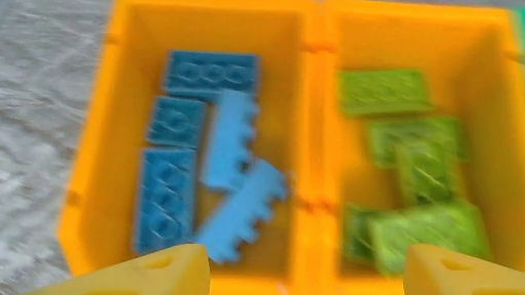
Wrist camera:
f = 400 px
Operator: Distance the end effector must still advance to come level with the orange bin near (521,135)?
A: 4.8 in
B: 9.6 in
C: 2.4 in
Robot: A
Operator: Is the orange bin near (521,135) positioned to the left or right of the gripper in this frame?
A: right
B: left
Robot: A
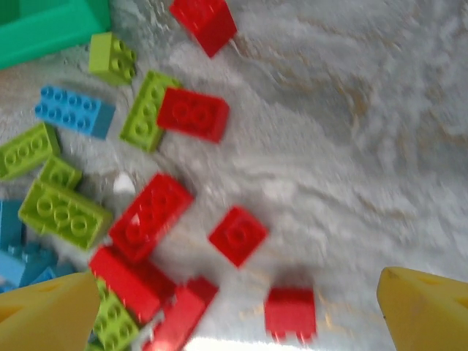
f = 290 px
Operator: Distance the end effector must still advance to come level with the small red brick?
A: 2.1 in
B: 1.1 in
Robot: A
Operator: Is the small red brick positioned to the left or right of the gripper in this frame?
A: left
B: right
Robot: B
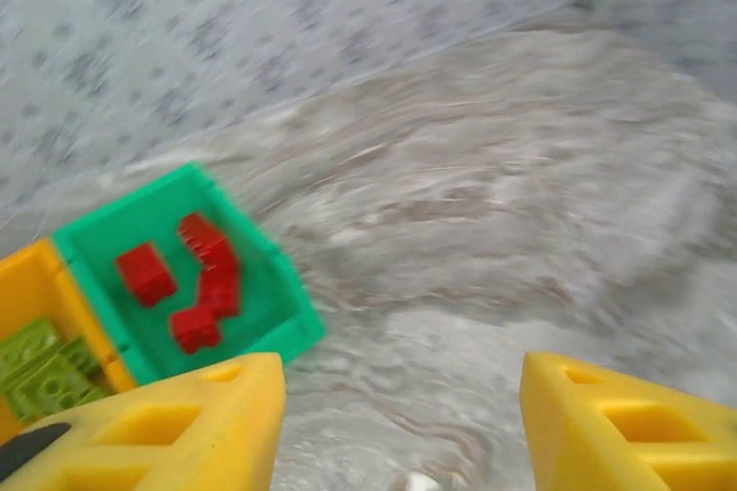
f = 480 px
Operator: Distance the end effector must still advance to come level with the orange bin near (49,265)?
A: 80.9 in
B: 8.4 in
C: 17.9 in
D: 38.0 in
Robot: B
Operator: Is the green bin near (286,327) positioned to the left or right of the gripper in this frame?
A: left
B: right
Robot: A
